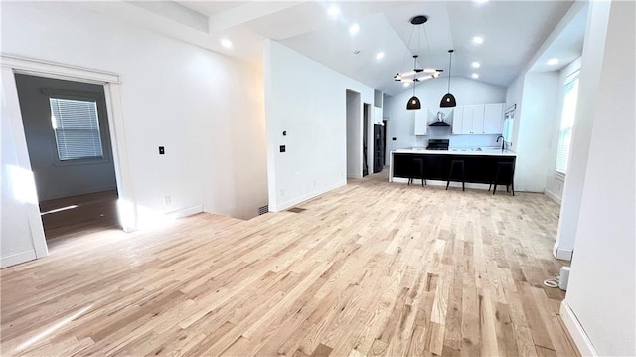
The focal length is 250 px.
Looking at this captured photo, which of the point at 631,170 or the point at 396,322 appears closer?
the point at 631,170

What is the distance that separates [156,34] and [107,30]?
60 centimetres

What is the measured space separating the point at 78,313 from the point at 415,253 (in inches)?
121

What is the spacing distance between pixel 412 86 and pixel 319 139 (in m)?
5.85

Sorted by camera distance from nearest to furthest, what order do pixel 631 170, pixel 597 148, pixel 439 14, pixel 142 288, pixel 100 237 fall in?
1. pixel 631 170
2. pixel 597 148
3. pixel 142 288
4. pixel 100 237
5. pixel 439 14

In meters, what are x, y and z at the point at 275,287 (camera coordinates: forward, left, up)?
(2.17, 0.37, -0.96)

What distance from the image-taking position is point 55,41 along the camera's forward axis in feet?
9.10

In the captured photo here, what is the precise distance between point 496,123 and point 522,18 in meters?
5.23

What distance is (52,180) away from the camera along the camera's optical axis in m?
5.59

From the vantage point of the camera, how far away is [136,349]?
5.07ft

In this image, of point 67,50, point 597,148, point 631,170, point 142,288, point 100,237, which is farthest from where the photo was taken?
point 100,237

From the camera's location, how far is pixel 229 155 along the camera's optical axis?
193 inches

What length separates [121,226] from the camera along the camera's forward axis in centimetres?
379

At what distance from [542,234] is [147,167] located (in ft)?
18.3

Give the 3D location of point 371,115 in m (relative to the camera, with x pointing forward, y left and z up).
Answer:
(8.42, -1.80, 2.12)

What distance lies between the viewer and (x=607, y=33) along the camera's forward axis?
56.1 inches

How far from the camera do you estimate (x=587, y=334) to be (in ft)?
4.75

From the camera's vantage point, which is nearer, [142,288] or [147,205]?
[142,288]

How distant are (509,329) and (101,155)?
8668mm

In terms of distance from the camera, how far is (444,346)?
1532mm

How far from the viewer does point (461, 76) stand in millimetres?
8648

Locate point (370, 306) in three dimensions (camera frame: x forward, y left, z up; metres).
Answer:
(1.91, -0.40, -0.99)

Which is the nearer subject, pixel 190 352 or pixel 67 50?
pixel 190 352
